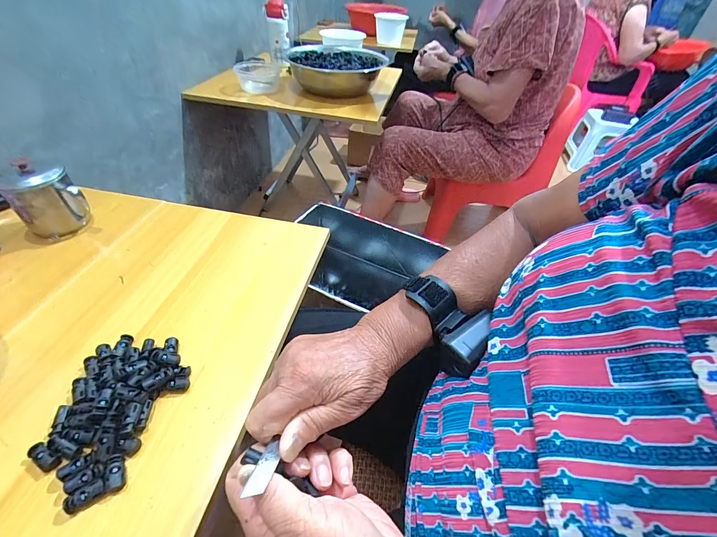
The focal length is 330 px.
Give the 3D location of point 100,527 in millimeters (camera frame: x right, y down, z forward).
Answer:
(-202, 203, 256)

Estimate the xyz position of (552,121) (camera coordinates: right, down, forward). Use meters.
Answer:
(0.592, -0.449, 1.004)

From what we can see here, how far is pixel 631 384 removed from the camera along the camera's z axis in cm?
14.9

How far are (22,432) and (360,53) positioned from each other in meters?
1.209

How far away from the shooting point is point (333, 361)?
0.249 m

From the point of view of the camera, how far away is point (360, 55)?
3.539 ft

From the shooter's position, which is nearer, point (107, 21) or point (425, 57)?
point (107, 21)

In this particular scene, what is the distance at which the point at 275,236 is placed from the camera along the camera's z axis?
518mm

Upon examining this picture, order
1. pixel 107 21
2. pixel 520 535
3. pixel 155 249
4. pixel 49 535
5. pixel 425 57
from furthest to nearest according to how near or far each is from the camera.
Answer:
pixel 425 57
pixel 107 21
pixel 155 249
pixel 49 535
pixel 520 535

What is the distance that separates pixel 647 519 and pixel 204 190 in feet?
4.069

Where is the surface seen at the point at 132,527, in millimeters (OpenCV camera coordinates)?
(-176, 203, 257)

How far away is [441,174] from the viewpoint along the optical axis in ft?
3.493

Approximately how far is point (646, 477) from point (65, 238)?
2.181 ft

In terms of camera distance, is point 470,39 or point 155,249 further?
point 470,39

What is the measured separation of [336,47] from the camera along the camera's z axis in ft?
3.618

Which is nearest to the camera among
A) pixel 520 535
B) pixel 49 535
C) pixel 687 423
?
pixel 687 423

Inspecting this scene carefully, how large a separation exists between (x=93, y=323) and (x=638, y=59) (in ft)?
8.160

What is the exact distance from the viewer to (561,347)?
175 millimetres

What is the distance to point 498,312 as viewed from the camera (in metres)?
0.244

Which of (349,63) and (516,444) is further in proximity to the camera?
(349,63)

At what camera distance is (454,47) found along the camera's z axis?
1857mm

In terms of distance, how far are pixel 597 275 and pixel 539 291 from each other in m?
0.032

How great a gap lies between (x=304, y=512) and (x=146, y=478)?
7.13 inches
